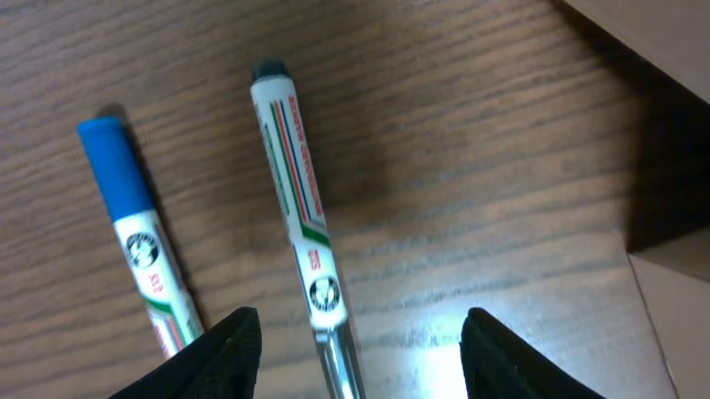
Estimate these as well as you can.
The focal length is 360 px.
Operator: If I wanted my jaws lined up with the blue marker located at column 117, row 172, how far would I slide sideways?
Robot: Left: 8.9 cm
Operator: From what the wrist cam shows, up or down to be dead-on the blue marker located at column 117, row 172?
Robot: Up
Operator: Robot, how far forward along the tool axis is the blue marker located at column 117, row 172 from your fingertips?
Robot: Approximately 5.3 cm
